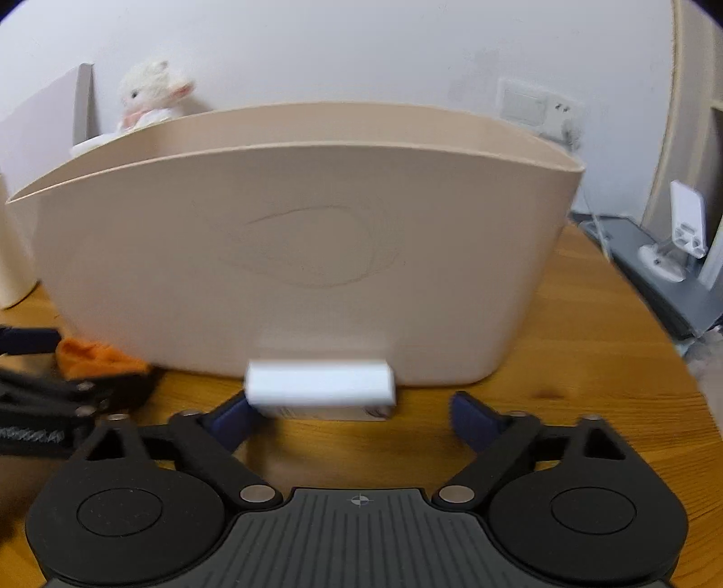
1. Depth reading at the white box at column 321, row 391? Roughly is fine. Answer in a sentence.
The depth is 131 millimeters.
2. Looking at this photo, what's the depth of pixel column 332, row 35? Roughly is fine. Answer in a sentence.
That's 393 millimeters.
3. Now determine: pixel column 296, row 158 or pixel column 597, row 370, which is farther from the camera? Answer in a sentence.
Pixel column 597, row 370, it's more distant.
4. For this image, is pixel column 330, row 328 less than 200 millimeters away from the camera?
Yes
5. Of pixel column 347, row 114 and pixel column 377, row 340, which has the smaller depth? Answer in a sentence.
Pretty sure it's pixel column 377, row 340.
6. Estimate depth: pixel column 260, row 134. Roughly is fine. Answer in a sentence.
I'd estimate 252 millimeters.
